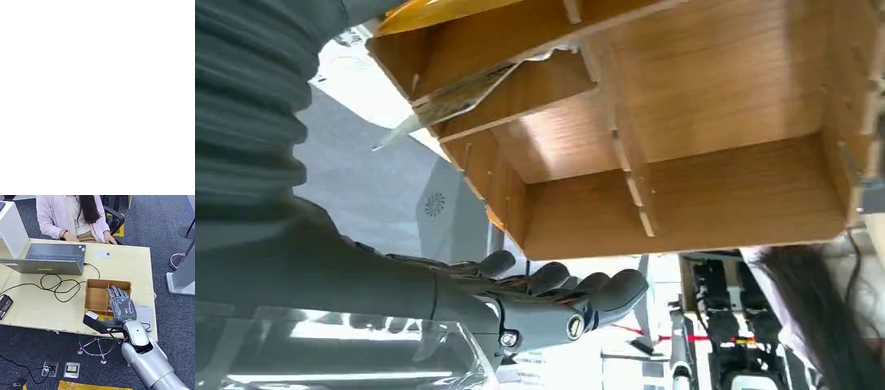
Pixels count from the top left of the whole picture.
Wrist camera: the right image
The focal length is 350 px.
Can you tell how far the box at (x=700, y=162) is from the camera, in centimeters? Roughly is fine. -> 22 cm from the camera.
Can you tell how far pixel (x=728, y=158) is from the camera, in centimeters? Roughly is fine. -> 22 cm from the camera.
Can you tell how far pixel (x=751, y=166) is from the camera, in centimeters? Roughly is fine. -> 21 cm from the camera.
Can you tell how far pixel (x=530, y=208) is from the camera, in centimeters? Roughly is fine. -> 27 cm from the camera.
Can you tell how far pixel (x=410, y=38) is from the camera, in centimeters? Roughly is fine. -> 19 cm from the camera.
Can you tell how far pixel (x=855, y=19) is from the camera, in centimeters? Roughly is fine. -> 14 cm from the camera.
